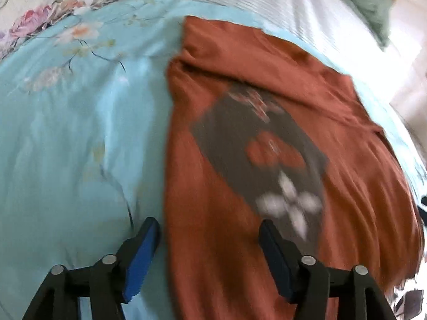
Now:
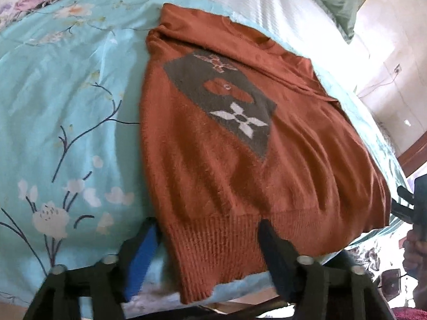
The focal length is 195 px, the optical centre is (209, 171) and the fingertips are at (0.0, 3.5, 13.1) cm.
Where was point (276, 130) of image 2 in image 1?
[329, 203]
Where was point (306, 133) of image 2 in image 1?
[357, 193]
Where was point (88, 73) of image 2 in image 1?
[89, 149]
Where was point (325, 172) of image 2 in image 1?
[373, 247]
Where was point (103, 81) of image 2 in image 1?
[111, 162]
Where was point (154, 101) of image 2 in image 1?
[183, 201]
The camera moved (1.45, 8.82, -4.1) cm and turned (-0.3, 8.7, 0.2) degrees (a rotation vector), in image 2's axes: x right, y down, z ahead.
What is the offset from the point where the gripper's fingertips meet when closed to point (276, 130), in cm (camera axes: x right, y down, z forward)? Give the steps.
Match in image 1: (329, 203)
Lens distortion: too large to triangulate
Depth ≈ 24.7 cm
Right of the camera ≈ 9.1 cm
Down from the camera ≈ -5.5 cm
From the fingertips = (right, down, depth) − fingertips = (9.1, -5.5, 24.7) − (0.0, 3.5, 13.1) = (9.1, -9.0, 11.6) cm
Is that point where the fingertips would close? no
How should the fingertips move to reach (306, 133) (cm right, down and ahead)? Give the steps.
Match in image 1: (357, 193)
Lens distortion: too large to triangulate
Depth ≈ 27.2 cm
Right of the camera ≈ 15.1 cm
Down from the camera ≈ -5.8 cm
From the fingertips = (right, down, depth) − fingertips = (15.1, -5.8, 27.2) − (0.0, 3.5, 13.1) = (15.1, -9.3, 14.1) cm
Is that point where the fingertips would close? no
